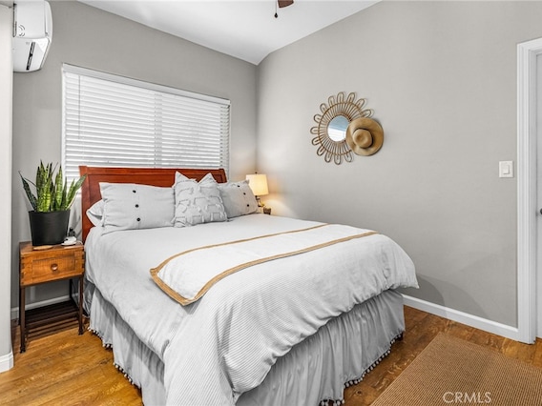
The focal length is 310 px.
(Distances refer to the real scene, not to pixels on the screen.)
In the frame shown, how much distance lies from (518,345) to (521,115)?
1609 mm

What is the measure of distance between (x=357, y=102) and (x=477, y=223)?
5.12ft

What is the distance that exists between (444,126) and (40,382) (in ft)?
10.9

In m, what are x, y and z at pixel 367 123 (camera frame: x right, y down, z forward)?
(0.94, -0.77, 3.00)

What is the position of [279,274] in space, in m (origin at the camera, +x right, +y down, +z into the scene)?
(0.03, 0.32, 1.37)

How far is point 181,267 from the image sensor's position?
1.38m

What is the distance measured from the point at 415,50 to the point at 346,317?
2367mm

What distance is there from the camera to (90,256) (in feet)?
7.37

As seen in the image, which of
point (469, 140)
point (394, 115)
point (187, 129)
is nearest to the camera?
point (469, 140)

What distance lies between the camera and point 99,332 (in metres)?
2.16

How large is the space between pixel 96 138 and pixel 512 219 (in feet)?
11.7

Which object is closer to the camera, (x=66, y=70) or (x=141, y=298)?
(x=141, y=298)

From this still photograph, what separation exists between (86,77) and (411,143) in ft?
10.0

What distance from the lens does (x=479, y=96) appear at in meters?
2.39

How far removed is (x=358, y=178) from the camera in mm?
3175

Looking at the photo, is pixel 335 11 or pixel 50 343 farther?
pixel 335 11

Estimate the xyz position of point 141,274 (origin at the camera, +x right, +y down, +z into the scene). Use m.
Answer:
(-0.67, 0.37, 1.56)

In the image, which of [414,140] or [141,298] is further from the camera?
[414,140]

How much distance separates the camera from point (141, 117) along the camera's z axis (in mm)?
3202

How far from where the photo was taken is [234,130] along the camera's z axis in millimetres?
4053

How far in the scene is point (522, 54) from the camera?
2.18 meters

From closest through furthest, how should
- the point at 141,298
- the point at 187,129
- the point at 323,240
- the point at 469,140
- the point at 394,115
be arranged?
the point at 141,298
the point at 323,240
the point at 469,140
the point at 394,115
the point at 187,129

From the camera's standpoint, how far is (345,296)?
1.63 metres
